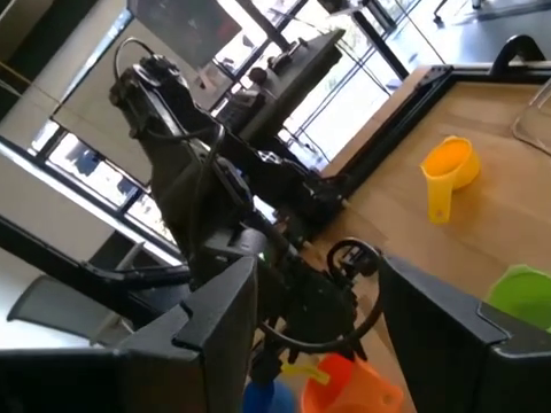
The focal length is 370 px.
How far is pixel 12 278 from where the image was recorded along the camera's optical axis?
2.85 metres

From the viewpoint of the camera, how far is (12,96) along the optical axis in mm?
2937

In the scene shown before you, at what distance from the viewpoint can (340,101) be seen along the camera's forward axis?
307.9 centimetres

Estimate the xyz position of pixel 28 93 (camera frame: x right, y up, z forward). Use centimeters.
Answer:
(-193.4, 88.4, 295.3)

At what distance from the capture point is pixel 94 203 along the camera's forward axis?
3294mm

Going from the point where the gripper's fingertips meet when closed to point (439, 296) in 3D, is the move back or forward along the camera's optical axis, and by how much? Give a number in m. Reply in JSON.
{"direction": "back", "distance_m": 0.032}

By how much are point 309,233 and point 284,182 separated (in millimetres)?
118

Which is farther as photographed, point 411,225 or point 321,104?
point 321,104

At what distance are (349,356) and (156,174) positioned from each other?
27.0cm

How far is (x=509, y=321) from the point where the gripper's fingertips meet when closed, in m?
0.05

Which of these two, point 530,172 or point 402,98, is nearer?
point 530,172

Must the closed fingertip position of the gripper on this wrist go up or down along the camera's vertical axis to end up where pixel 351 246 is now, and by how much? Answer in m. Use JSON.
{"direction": "down", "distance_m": 0.025}

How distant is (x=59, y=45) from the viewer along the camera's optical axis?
9.531 feet

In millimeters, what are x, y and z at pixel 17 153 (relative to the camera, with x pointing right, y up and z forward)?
(-2081, 431, 3053)

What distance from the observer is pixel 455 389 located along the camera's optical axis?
0.07m

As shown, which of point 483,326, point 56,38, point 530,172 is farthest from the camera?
point 56,38

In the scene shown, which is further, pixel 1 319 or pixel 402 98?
pixel 1 319

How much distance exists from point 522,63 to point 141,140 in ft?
1.87

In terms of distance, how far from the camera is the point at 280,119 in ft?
3.40

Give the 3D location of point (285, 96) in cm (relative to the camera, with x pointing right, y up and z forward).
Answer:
(2.8, 30.0, 102.0)

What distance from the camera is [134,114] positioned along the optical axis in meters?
0.42

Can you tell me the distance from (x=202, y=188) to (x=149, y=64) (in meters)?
0.24

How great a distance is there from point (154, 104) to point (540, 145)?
46.4 cm

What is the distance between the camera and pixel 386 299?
0.322ft

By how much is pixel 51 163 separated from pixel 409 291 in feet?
11.88

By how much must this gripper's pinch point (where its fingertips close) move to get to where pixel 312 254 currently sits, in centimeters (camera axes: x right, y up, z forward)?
(5.5, -6.9, 58.0)

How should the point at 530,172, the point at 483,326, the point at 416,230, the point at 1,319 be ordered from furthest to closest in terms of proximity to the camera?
the point at 1,319 > the point at 416,230 > the point at 530,172 > the point at 483,326
